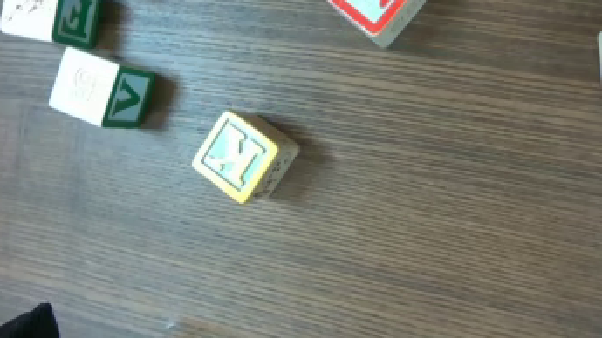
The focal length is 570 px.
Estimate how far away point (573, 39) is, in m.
0.23
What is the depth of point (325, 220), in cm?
25.9
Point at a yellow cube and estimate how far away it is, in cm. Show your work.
Pixel: (245, 154)
Edges: (211, 131), (278, 180)
Apparent span = sqrt((278 - 211)**2 + (180 - 131)**2) = 83 px
Actual span ~ 3.6 cm
Distance from the camera = focal length * actual span / apparent span = 570 * 3.6 / 83 = 24.7 cm
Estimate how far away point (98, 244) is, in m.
0.29
